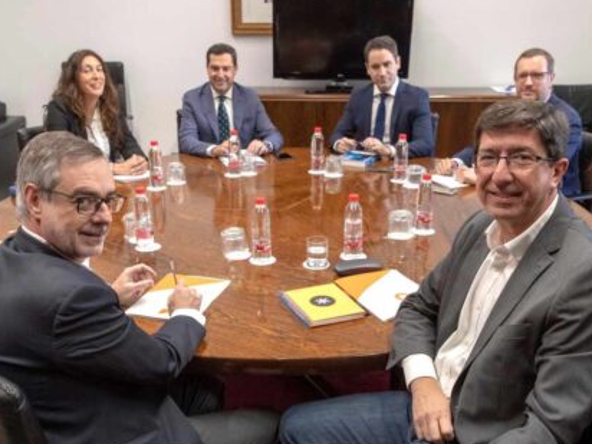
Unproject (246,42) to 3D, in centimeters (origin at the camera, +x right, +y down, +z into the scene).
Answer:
(-40, -143, 514)

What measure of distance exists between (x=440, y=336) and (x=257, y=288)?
0.52 m

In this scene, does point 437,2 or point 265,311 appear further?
point 437,2

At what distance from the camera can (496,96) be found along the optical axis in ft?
15.8

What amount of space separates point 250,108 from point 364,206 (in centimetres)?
149

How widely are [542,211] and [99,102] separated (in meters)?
2.77

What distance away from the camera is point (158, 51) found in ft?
17.0

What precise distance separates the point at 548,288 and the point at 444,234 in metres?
1.00

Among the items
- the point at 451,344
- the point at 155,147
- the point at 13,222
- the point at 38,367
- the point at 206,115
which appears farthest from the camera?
the point at 206,115

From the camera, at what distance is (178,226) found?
2.31 meters

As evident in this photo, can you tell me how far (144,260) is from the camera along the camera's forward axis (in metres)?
1.98

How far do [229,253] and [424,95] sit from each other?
6.62ft

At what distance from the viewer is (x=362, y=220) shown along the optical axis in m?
2.34

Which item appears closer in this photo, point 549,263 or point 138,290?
point 549,263

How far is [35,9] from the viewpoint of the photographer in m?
5.07

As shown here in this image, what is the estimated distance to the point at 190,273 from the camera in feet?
6.16

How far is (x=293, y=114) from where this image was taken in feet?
15.8

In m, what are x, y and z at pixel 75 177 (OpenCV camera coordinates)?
(-0.46, -0.09, 1.32)

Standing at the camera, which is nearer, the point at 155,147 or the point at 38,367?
the point at 38,367

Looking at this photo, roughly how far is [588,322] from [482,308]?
11.8 inches

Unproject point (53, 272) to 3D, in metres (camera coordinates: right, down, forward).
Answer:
(-0.46, 0.10, 1.20)

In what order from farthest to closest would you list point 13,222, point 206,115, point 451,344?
point 206,115, point 13,222, point 451,344

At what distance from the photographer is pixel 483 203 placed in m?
1.42
